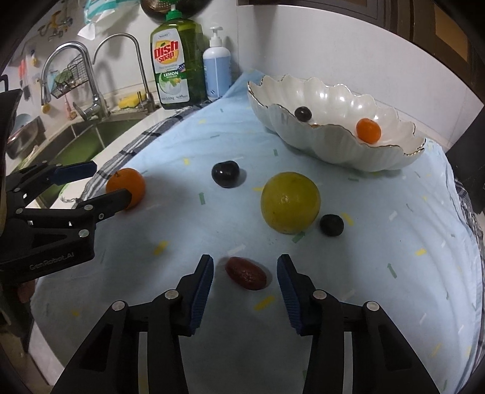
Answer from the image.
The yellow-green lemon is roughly 4.6 centimeters across.
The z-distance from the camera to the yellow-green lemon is 12.8 centimeters.
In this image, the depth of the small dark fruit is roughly 14.6 centimeters.
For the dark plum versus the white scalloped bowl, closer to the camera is the white scalloped bowl.
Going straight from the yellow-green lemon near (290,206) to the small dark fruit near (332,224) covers 4.8 centimeters.
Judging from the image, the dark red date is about 3.3 centimeters long.
